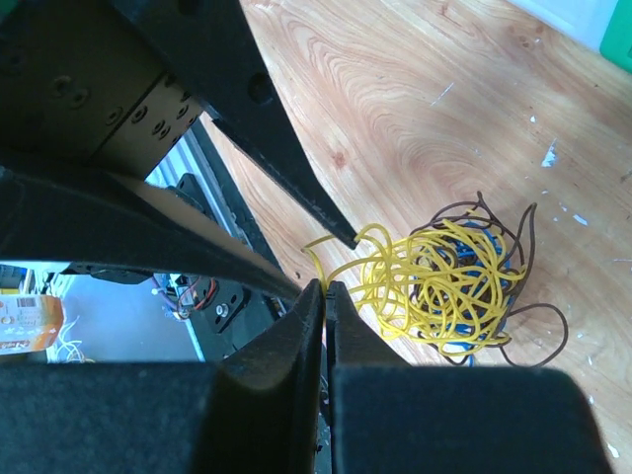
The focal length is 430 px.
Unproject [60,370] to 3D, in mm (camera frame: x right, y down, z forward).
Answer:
(-20, 11, 35)

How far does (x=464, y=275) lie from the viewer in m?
0.21

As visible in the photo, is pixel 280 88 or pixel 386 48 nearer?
pixel 386 48

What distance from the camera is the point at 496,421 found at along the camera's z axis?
0.099 ft

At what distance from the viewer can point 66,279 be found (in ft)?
2.67

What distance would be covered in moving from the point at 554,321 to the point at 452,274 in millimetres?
82

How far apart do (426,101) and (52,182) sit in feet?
0.92

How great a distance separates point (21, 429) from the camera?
3.2 cm

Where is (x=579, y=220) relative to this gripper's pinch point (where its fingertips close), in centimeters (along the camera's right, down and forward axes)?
(14.8, -2.8, 8.5)

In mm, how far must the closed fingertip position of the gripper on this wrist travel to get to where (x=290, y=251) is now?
257

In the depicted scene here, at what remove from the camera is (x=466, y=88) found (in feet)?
0.96

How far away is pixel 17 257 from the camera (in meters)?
0.09

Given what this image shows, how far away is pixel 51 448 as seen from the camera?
0.03 meters

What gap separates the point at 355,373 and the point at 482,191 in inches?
10.62

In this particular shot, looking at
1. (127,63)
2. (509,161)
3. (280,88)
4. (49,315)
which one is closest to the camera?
(127,63)

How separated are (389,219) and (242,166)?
8.24 inches

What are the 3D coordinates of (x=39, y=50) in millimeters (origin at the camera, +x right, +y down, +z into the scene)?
(-50, -34, 81)

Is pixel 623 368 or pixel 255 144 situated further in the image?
pixel 623 368

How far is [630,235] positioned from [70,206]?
0.25 metres

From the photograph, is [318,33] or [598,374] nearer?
[598,374]

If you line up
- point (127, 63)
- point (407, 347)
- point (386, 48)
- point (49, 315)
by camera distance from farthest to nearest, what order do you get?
point (49, 315)
point (386, 48)
point (407, 347)
point (127, 63)

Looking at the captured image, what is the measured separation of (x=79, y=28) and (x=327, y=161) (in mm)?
305

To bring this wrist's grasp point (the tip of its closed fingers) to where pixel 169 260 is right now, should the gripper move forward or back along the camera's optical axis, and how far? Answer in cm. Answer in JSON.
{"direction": "back", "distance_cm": 2.6}

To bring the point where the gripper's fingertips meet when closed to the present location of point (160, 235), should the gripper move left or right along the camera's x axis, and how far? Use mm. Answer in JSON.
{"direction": "left", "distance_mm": 46}

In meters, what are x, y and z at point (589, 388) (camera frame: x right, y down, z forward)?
(0.151, 0.084, 0.224)

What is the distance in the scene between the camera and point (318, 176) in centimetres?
38.8

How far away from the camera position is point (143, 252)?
0.12m
